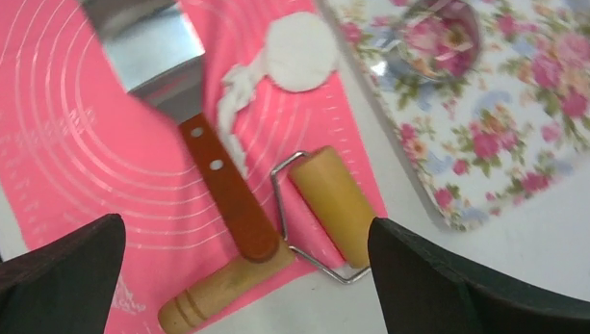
Looking at the pastry roller seen at [327, 197] and the spot at pixel [114, 254], the camera sits closer to the spot at pixel [114, 254].
As the crow flies, the pink mat seen at [41, 167] to the pastry roller seen at [327, 197] is 228 millimeters.
Of the spot at pixel [355, 37] and the pink mat seen at [41, 167], the one sitting further away is the spot at pixel [355, 37].
Measured point to point, the spot at pixel [114, 254] and the spot at pixel [355, 37] are 292 millimeters apart.
